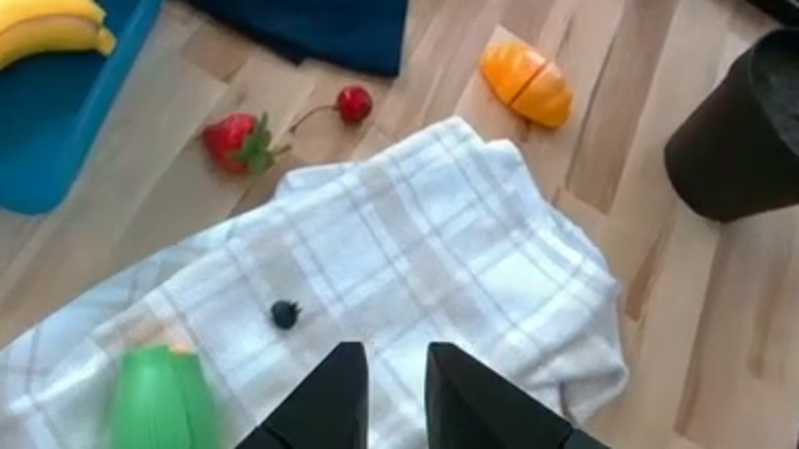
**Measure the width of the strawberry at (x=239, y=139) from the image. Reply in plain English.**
It's about 3.5 centimeters across.

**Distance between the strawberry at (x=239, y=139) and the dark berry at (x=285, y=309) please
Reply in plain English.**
Roughly 10.3 centimeters in a straight line.

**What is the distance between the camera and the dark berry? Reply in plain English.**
34.0 centimeters or so.

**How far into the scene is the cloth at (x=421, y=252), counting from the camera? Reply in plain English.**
The camera is 39.1 centimeters from the cloth at (x=421, y=252).

